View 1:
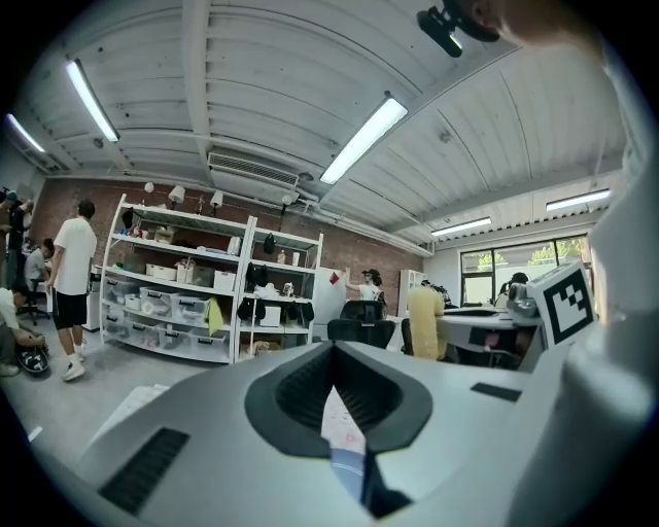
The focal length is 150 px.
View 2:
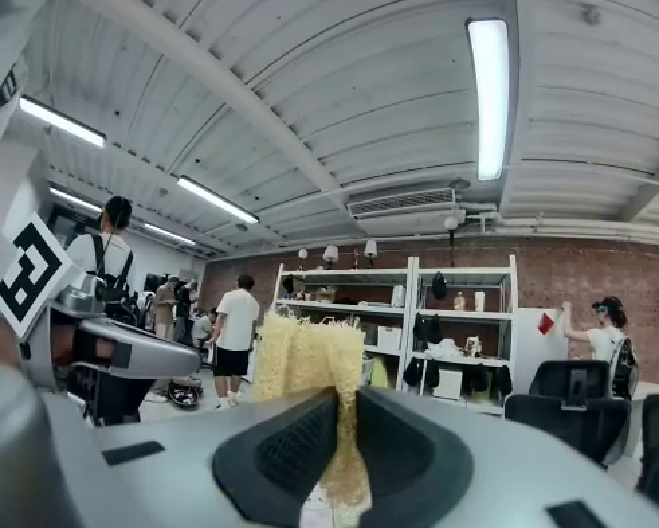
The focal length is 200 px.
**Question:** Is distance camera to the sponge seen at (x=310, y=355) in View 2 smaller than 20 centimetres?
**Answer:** yes

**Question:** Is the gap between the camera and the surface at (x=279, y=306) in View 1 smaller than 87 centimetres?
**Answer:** no

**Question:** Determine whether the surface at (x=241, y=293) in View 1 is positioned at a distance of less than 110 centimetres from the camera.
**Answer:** no

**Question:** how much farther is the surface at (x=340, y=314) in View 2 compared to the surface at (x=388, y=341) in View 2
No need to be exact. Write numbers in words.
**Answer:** ninety-seven centimetres

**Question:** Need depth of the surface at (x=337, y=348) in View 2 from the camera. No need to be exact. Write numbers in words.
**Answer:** ten centimetres

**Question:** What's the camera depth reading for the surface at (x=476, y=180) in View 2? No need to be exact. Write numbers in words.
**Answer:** one hundred seventy-nine centimetres

